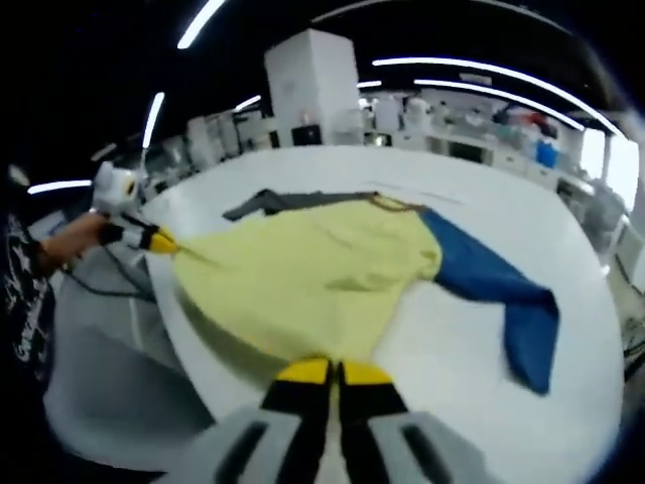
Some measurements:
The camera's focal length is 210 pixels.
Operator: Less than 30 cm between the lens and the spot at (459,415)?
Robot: yes
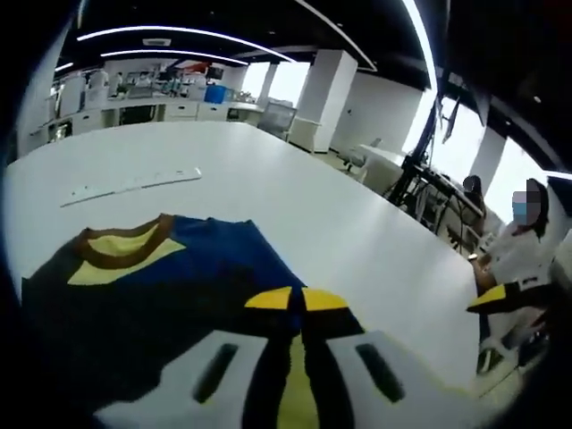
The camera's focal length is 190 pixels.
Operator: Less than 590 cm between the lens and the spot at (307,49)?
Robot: yes
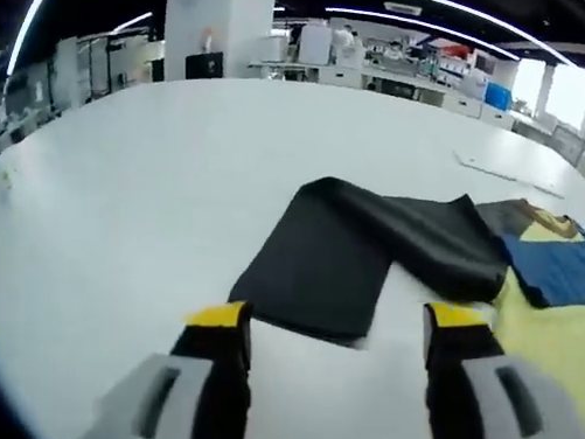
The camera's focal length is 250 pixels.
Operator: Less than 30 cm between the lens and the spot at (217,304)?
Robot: yes
